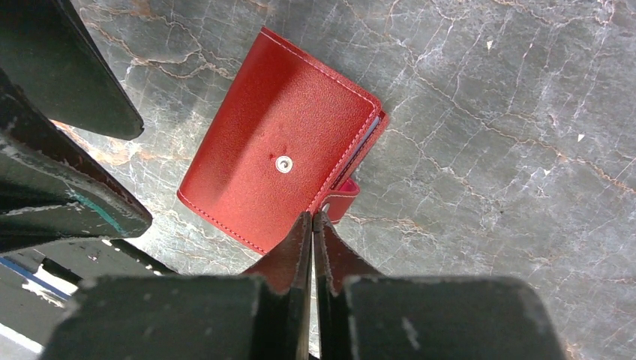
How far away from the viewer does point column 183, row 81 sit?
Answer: Roughly 180 mm.
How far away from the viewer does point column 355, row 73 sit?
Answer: Roughly 172 mm.
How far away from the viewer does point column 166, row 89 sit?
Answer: Roughly 182 mm.
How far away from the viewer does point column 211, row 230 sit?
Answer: Roughly 209 mm.
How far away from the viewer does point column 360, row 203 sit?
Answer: Roughly 195 mm.
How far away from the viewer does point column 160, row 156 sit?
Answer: Roughly 195 mm.
